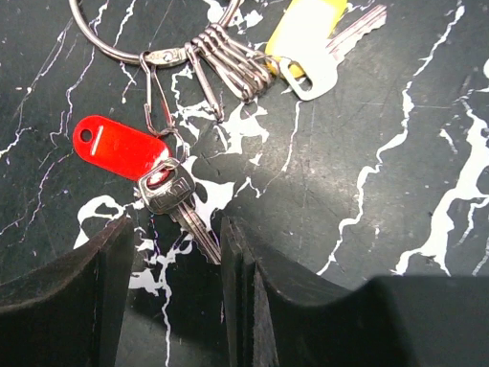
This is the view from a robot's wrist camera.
Scanning the camera image from right to left, does the tiny yellow plastic-headed key located at [317, 7] show up later than the gripper? Answer: no
If the image were flipped so that up becomes down, which side of the tiny yellow plastic-headed key located at [317, 7] would the red key located at [128, 152] be on, right or left? Answer: left
Looking at this photo directly, which side of the picture is the red key located at [128, 152] on, right or left? Answer: left
